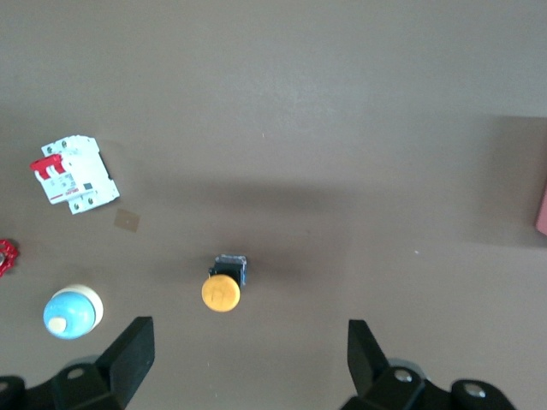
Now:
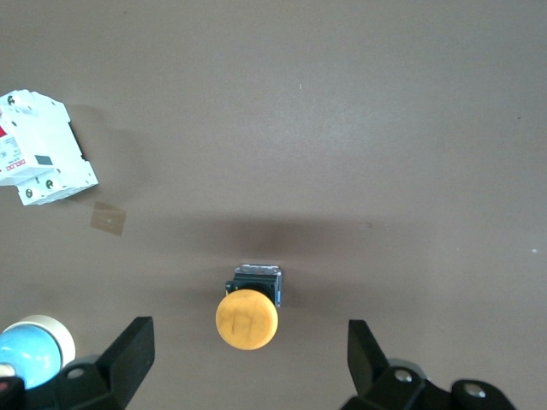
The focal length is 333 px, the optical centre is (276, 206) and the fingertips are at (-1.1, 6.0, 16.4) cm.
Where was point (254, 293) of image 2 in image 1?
[226, 277]
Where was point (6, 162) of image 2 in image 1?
[66, 189]
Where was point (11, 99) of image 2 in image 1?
[64, 143]
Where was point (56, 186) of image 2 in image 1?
[94, 202]
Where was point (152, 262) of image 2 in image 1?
[158, 251]
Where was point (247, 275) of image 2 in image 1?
[223, 263]
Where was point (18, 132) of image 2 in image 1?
[73, 169]
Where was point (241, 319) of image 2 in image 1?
[217, 293]
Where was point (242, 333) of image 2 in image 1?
[218, 301]
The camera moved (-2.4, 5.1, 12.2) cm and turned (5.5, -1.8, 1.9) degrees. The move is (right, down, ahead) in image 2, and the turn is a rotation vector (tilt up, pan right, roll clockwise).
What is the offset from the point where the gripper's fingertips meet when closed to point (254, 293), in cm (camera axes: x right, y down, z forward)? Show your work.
Match in image 1: (226, 277)
Lens distortion: small
With the camera's turn undone = (226, 277) rotated by (-5.5, 1.8, -1.9) degrees = (238, 312)
Disparity in y = 312 - 293 = 19 px
Pixels from centre = 312 - 206 = 106 px
Depth = (focal length × move down - pixels from centre × move ahead) / disparity = (333 × 5.1 - 106 × 12.2) / 19 = (1698.3 - 1293.2) / 19 = 405.1 / 19 = 21.3 cm
Right of the camera = (x - centre x) × depth / focal length = (254 - 276) × 21.3 / 333 = -1.4 cm
Down from the camera = (y - centre y) × depth / focal length = (293 - 206) × 21.3 / 333 = 5.6 cm
From the fingertips = (right, down, depth) - fingertips = (-1.4, 5.6, 21.3) - (-1.1, 6.0, 16.4) = (-0.3, -0.4, 4.9) cm
Is that point where the fingertips would close? no
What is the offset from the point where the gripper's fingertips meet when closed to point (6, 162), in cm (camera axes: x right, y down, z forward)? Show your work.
Match in image 1: (66, 189)
Lens distortion: small
With the camera's turn undone = (66, 189) rotated by (-5.5, 1.8, -1.9) degrees = (80, 228)
Disparity in x = 80 - 6 = 74 px
Pixels from centre = 80 - 276 = -196 px
Depth = (focal length × move right - pixels from centre × move ahead) / disparity = (333 × (-2.4) - (-196) × 12.2) / 74 = (-799.2 - (-2391.2)) / 74 = 1592 / 74 = 21.5 cm
Right of the camera ≈ -17.7 cm
Down from the camera ≈ -2.9 cm
From the fingertips = (right, down, depth) - fingertips = (-17.7, -2.9, 21.5) - (-1.1, 6.0, 16.4) = (-16.6, -8.9, 5.1) cm
Is that point where the fingertips would close? no
